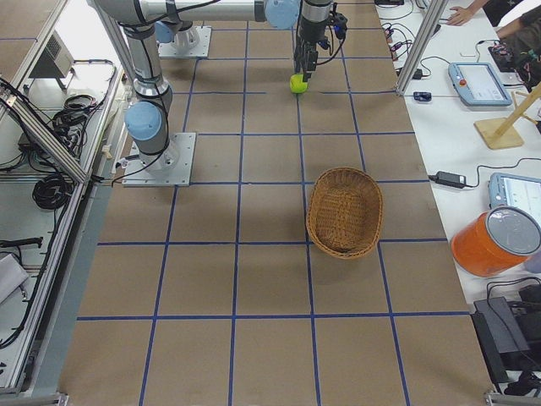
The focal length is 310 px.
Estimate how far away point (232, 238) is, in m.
1.071
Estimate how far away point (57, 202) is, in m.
1.870
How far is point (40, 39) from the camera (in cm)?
160.4
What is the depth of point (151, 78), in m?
1.021
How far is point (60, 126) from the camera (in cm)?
212.6
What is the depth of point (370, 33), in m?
1.635
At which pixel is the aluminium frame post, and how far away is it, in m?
(434, 17), 1.099 m
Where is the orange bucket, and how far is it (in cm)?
(496, 240), 91.9 cm
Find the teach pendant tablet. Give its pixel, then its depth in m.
(475, 84), 1.513 m
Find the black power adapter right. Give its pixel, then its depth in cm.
(443, 178), 125.3 cm
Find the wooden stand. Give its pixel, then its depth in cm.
(496, 134), 137.3 cm
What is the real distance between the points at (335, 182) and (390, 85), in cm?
62.4
